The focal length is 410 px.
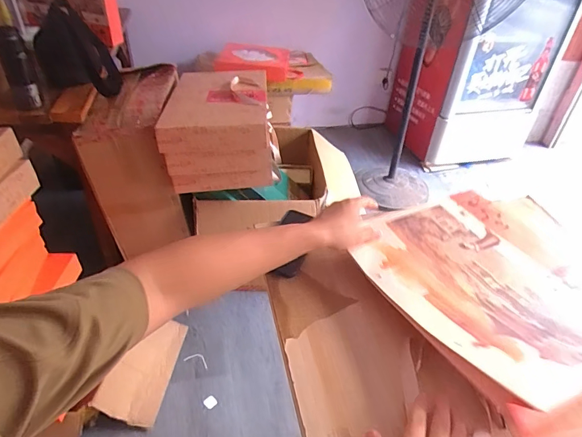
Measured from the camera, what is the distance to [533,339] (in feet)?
1.781

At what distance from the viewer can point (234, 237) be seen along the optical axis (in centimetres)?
52.5

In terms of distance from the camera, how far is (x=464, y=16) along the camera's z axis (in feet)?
7.416

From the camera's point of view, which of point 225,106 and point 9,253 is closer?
point 9,253

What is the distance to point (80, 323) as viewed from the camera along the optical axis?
0.366 m

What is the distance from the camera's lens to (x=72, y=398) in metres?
0.384

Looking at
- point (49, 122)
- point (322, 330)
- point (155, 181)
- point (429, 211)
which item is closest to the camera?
point (322, 330)

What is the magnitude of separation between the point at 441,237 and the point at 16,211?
37.30 inches

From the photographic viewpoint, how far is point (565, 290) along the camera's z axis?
0.654 meters

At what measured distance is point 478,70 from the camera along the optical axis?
231.5 centimetres

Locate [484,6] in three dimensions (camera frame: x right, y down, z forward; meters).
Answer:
(0.985, -1.080, 2.136)

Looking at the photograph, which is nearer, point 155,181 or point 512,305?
point 512,305

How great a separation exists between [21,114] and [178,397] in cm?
96.1

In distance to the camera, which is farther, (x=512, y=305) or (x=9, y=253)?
(x=9, y=253)

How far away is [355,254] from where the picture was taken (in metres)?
0.684

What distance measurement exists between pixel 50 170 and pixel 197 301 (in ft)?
6.156

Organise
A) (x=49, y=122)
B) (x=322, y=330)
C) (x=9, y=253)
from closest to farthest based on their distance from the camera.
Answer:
(x=322, y=330)
(x=9, y=253)
(x=49, y=122)

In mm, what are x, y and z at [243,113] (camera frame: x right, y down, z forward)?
(-142, -312, 1227)

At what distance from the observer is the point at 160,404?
125.6 centimetres

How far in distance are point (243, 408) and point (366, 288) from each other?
32.80 inches

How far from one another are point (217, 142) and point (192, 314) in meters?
0.709

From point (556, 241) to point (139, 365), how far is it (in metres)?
1.226

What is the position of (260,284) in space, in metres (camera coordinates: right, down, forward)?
(-0.126, 0.273, 1.697)
